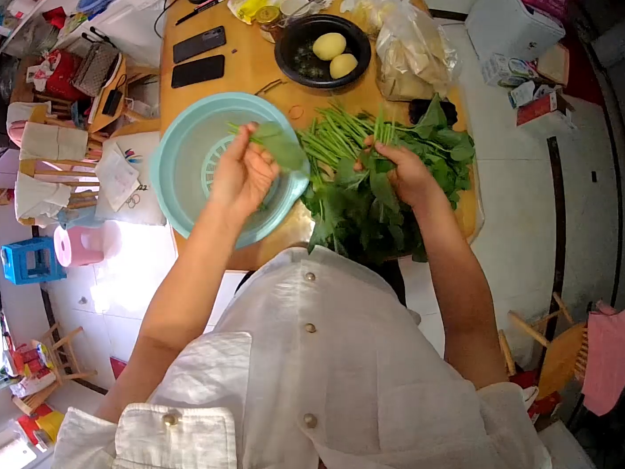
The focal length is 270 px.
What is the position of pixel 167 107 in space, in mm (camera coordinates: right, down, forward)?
(-381, -343, 591)

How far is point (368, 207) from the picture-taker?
46.8 centimetres

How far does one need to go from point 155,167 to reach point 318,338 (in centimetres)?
50.0

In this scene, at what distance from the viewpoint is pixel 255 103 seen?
46.3 cm

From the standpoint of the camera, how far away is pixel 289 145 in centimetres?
31.1

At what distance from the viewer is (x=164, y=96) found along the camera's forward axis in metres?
0.592

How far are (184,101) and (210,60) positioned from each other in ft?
0.454

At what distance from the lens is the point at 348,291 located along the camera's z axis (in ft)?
0.929

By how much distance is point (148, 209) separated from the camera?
93.8cm

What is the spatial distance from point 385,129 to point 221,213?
285 mm

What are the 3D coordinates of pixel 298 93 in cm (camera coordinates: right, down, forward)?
(-2.5, -32.9, 57.3)

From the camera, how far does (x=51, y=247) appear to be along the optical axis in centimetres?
141.6

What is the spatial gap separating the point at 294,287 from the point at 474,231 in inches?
20.25

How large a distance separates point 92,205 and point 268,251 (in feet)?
3.083

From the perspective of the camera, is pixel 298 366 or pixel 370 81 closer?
pixel 298 366

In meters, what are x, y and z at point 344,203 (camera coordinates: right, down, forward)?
(0.047, -0.045, 0.390)

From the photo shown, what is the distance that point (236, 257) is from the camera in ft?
1.993

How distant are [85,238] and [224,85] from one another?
1.618 metres

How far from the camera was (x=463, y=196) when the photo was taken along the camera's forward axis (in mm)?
556
